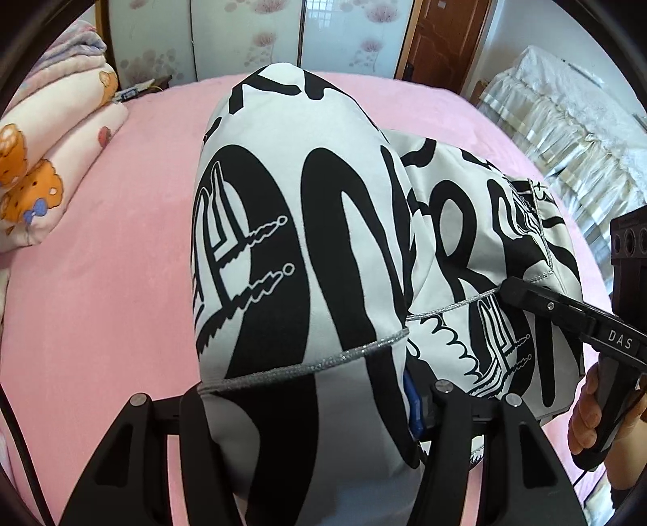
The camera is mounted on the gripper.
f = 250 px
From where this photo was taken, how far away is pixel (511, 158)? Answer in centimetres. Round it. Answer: 61 centimetres
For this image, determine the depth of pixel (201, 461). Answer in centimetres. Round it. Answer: 4 centimetres
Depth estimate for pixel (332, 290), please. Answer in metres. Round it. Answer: 0.06 metres
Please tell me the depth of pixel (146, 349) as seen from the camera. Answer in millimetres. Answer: 263 millimetres
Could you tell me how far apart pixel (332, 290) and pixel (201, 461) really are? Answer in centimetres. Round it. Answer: 6 centimetres
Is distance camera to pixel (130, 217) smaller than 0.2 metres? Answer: no
